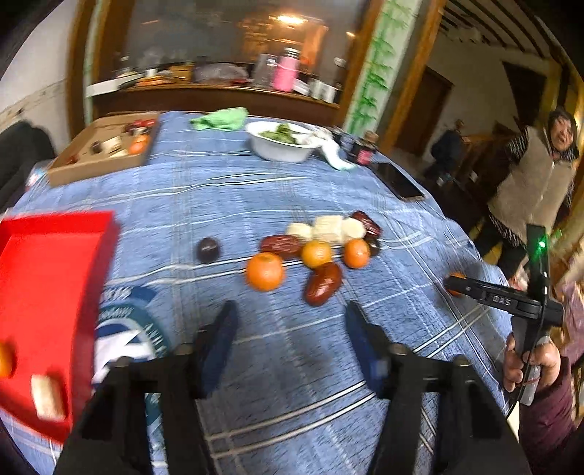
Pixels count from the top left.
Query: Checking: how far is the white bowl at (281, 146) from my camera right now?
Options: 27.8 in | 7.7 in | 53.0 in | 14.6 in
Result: 14.6 in
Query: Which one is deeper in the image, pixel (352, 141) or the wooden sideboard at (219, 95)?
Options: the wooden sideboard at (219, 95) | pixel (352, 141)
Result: the wooden sideboard at (219, 95)
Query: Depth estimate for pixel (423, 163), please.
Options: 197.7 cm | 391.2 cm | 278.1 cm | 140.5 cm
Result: 391.2 cm
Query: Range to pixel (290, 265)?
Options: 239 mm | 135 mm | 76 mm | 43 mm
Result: 239 mm
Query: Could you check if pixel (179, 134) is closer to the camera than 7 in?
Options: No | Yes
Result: No
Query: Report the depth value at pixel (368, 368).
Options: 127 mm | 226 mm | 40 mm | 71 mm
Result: 71 mm
